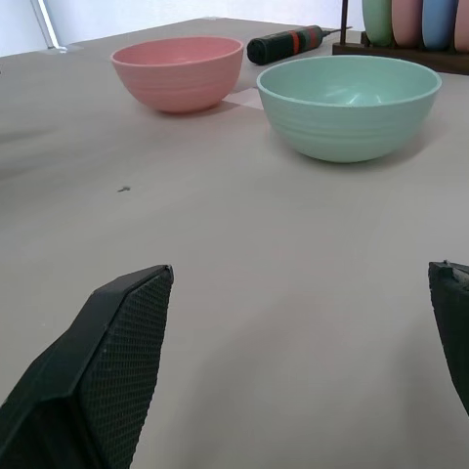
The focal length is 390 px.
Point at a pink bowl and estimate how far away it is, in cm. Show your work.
Location: (179, 73)
Endpoints: (118, 74), (238, 74)
Apparent size = 238 - 118 = 120 px
Physical size ≈ 11.1 cm
Depth = focal length × physical size / apparent size = 390 × 11.1 / 120 = 36.1 cm
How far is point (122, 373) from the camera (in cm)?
6.9
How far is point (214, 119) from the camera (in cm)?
37.7
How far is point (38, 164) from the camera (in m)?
0.32
